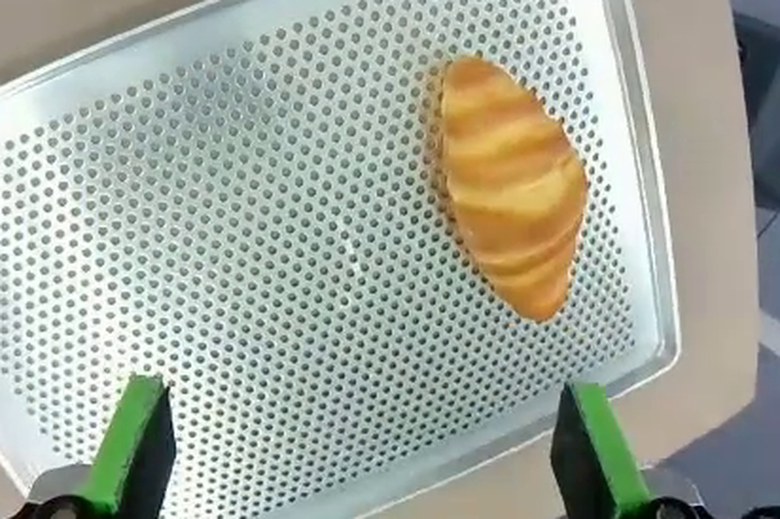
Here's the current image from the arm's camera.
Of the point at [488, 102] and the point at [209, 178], the point at [209, 178] is lower.
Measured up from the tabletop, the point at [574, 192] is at five centimetres.
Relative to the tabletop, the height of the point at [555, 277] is four centimetres.
